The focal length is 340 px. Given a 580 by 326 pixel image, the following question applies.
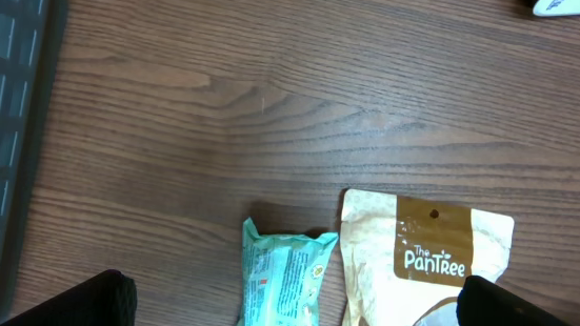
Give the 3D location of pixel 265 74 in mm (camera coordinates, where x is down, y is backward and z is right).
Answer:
(-75, -290, -20)

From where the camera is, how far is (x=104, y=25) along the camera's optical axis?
286mm

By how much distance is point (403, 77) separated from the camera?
291 millimetres

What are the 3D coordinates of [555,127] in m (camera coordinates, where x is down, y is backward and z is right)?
(-0.031, -0.294, 0.232)

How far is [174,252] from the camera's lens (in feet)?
0.970

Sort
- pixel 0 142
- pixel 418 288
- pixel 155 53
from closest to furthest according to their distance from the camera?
pixel 0 142 → pixel 418 288 → pixel 155 53

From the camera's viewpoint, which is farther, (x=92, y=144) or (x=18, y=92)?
(x=92, y=144)

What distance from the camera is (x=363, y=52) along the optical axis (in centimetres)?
29.0

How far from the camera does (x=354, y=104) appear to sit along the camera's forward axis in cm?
29.1

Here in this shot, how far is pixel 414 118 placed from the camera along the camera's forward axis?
0.959 feet

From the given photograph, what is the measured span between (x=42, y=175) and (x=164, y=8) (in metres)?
0.175

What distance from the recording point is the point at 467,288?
0.091m

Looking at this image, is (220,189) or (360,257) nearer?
(360,257)

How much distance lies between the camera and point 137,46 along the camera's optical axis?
0.287 metres

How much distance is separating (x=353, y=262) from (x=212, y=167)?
14.1cm

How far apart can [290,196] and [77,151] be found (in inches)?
7.27

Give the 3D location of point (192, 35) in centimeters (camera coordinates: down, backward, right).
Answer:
(-10.7, -28.8, -8.2)

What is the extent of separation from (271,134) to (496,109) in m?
0.196

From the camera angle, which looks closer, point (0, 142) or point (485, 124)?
point (0, 142)

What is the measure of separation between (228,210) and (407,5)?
23.1 cm

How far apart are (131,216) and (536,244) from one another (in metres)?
0.358

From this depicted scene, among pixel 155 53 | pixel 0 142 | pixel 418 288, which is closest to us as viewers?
pixel 0 142

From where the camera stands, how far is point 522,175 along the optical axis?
29.5cm
